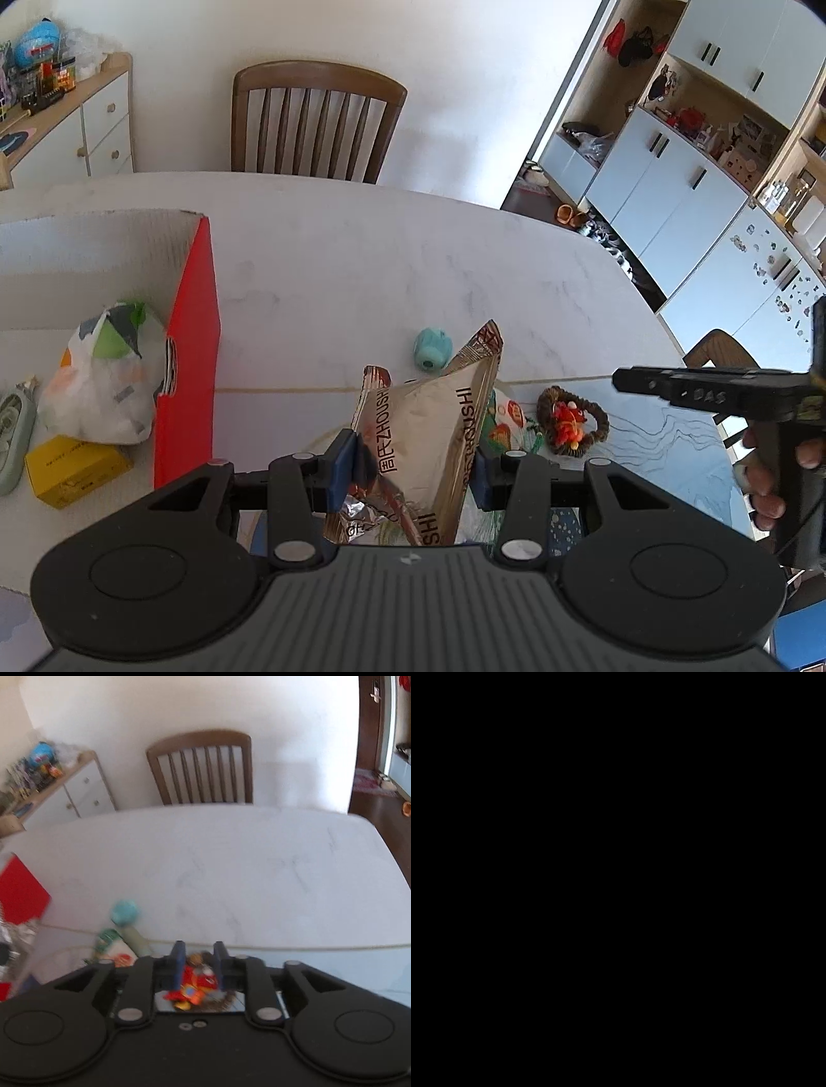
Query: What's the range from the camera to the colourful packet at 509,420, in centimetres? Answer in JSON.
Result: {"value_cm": 26.5}
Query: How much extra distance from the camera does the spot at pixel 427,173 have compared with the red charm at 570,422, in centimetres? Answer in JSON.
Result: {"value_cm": 92.2}
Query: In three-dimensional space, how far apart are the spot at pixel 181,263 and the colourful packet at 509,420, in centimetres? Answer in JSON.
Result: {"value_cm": 25.0}
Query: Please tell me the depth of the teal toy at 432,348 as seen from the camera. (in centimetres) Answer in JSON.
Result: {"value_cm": 31.0}
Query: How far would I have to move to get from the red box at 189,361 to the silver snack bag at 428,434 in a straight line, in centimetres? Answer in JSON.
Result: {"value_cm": 13.4}
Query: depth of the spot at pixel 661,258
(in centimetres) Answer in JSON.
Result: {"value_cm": 186.4}
